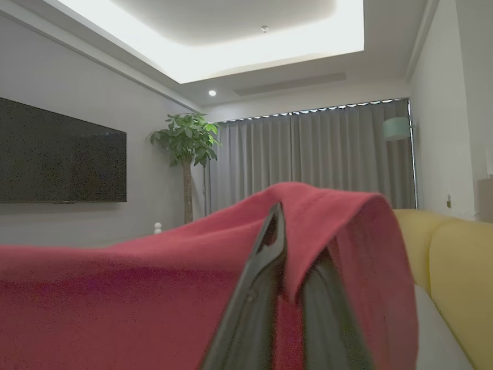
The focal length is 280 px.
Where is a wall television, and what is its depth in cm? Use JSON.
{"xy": [46, 152], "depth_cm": 205.9}
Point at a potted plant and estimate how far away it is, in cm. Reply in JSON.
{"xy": [186, 143], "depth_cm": 331.8}
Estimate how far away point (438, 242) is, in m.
1.29
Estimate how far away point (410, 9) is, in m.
2.33
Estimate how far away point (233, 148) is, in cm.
411.2
